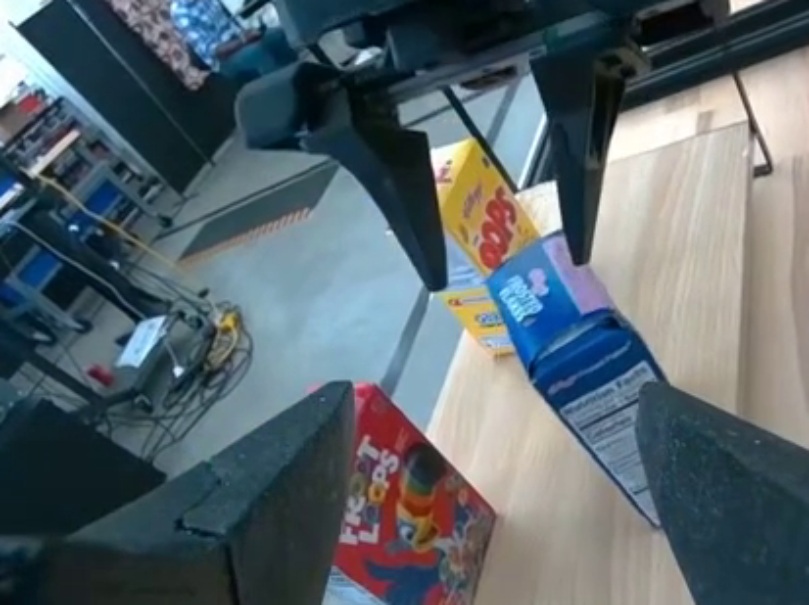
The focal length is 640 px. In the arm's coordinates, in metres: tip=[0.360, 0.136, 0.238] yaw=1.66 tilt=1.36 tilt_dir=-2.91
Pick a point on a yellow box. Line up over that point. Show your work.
Yellow box: pixel (475, 235)
Going straight down, the gripper lands: below the picture
Offset right in the picture ≈ -0.049 m
Offset up in the picture ≈ 0.246 m
Picture right, in the arm's axes = (cos(yaw), sin(yaw)) = (cos(1.66), sin(1.66)) = (-0.089, 0.996)
Picture up, in the arm's axes = (-sin(yaw), cos(yaw)) = (-0.996, -0.089)
Move = offset right × picture right + offset up × picture up = -0.049 × (-0.089, 0.996) + 0.246 × (-0.996, -0.089) = (-0.241, -0.071) m
Target = tip + move = (0.360, 0.136) + (-0.241, -0.071) = (0.119, 0.065) m
Distance to move = √((-0.241)² + (-0.071)²) = 0.251 m
Already lined up (within 0.02 m)? 0.251 ≥ 0.02, so no
